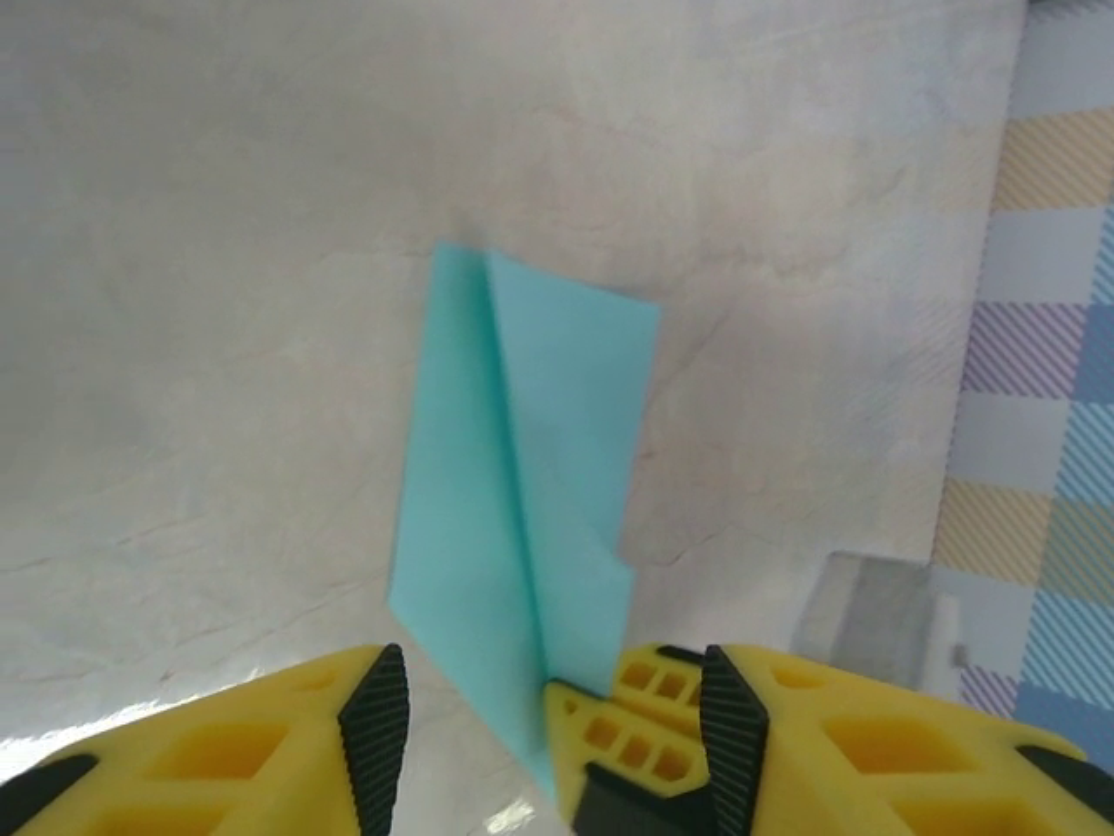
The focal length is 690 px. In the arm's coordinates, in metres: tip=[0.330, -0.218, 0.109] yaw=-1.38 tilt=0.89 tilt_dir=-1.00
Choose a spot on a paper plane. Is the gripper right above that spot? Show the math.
Paper plane: pixel (524, 472)
Where the gripper would land: (249, 540)
Gap right in the image ≈ 0.085 m
Gap up in the image ≈ 0.000 m
Image right, in the arm's axes = (cos(yaw), sin(yaw)) = (cos(-1.38), sin(-1.38)) = (0.190, -0.982)
Image up, in the arm's axes = (-sin(yaw), cos(yaw)) = (0.982, 0.190)
Move = gap right × image right + gap up × image up = 0.085 × (0.190, -0.982) + 0.000 × (0.982, 0.190) = (0.016, -0.083) m
Target = tip + move = (0.330, -0.218) + (0.016, -0.083) = (0.346, -0.301) m
Length of the move = √(0.016² + (-0.083)²) = 0.085 m
Lined up (within 0.02 m)? 0.085 ≥ 0.02, so no
